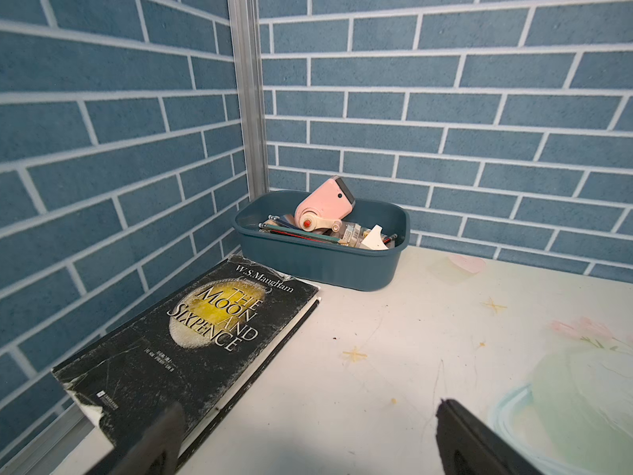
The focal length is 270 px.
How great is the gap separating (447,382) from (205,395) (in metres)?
0.215

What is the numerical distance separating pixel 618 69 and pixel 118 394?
1.992ft

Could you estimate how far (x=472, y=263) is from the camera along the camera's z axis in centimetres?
41.5

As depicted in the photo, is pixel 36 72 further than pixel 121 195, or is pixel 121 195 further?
pixel 121 195

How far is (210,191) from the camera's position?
425mm

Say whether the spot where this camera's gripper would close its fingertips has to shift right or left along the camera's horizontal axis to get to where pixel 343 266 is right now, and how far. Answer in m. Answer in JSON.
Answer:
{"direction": "right", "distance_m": 0.037}

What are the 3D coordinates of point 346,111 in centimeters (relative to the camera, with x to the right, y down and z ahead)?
(4.8, -19.1, 45.1)

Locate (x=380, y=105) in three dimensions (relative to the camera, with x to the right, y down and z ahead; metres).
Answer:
(0.099, -0.190, 0.430)

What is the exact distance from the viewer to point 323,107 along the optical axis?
459 mm

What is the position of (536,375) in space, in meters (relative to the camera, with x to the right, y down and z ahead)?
(0.209, 0.124, 0.252)

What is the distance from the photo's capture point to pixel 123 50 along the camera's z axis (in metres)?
0.275

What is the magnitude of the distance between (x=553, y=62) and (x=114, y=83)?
501 millimetres

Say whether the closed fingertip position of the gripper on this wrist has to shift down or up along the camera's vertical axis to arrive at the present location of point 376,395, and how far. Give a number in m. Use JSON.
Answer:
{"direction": "down", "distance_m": 0.076}

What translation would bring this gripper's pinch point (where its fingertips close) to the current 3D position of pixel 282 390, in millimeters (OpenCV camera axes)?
(-28, 73, 139)

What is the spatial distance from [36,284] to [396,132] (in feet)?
1.542

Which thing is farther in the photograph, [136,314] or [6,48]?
[136,314]

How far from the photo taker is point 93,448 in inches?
7.37

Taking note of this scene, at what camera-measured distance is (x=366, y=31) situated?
400 mm

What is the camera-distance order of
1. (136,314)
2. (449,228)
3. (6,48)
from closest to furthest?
1. (6,48)
2. (136,314)
3. (449,228)

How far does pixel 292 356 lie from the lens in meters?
0.262

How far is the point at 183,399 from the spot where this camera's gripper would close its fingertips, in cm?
16.7

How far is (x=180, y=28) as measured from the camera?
0.339m

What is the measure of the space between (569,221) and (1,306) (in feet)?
2.174

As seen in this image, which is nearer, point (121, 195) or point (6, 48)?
point (6, 48)

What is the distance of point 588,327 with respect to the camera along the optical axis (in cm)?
30.9

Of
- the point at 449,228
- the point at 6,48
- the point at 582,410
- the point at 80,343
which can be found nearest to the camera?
the point at 6,48

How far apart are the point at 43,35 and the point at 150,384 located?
27.6cm
